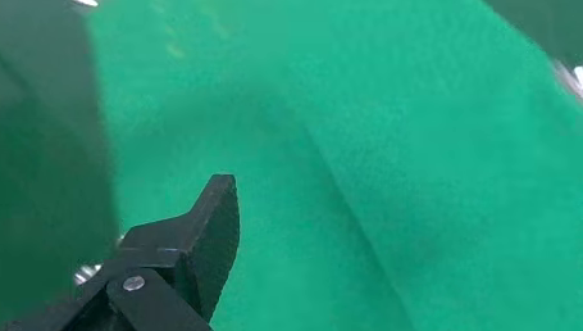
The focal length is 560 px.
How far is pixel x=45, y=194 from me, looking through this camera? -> Approx. 1564 millimeters.
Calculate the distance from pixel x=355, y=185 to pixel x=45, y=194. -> Approx. 1135 millimeters.
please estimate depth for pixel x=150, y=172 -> Approx. 809 millimeters.
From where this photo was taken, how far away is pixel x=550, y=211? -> Approx. 559 millimeters.
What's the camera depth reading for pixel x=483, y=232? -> Approx. 573 millimeters.
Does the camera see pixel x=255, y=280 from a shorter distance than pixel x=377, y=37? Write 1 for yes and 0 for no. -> 1
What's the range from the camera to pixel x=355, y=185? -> Approx. 675 millimeters.
